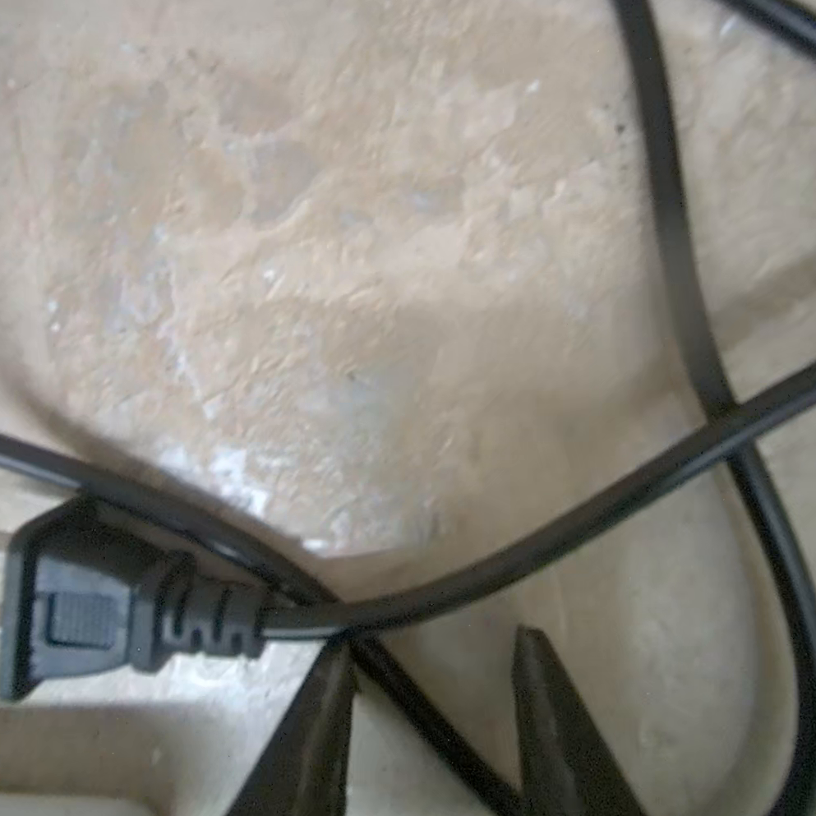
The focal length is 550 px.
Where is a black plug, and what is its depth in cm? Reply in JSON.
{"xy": [111, 601], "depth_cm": 9.2}
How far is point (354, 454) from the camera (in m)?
0.099
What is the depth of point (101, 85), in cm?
10.1
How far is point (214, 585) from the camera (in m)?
0.095
